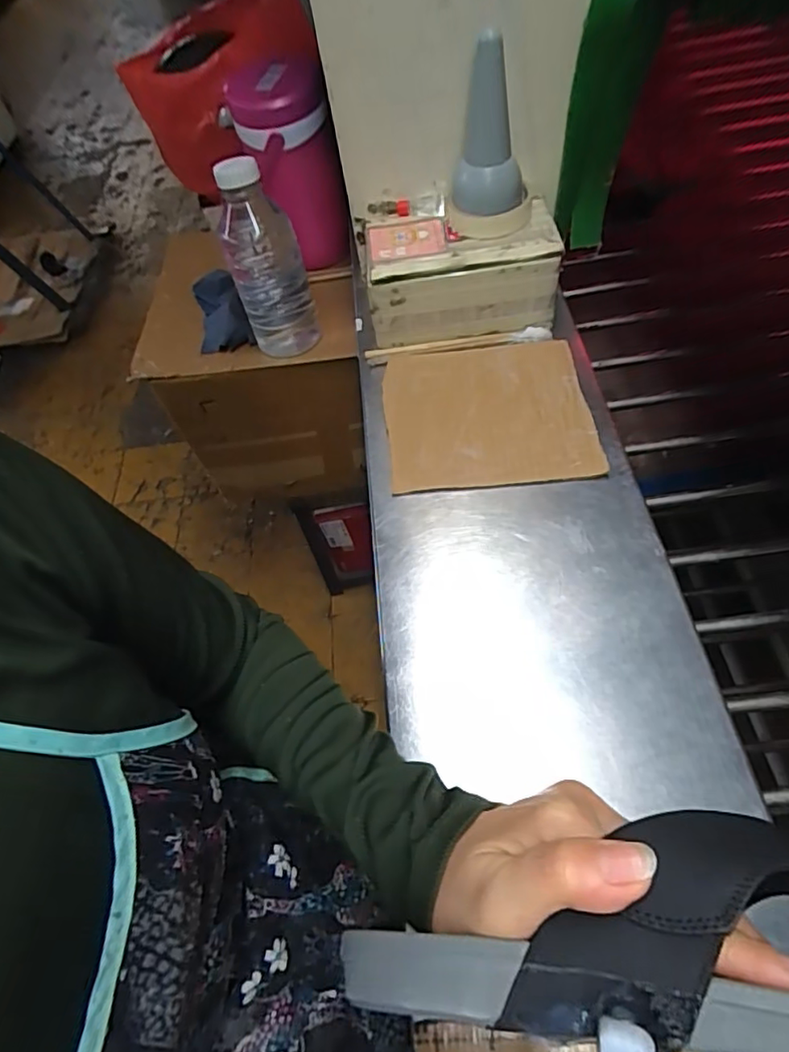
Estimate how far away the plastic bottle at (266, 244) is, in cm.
68.6
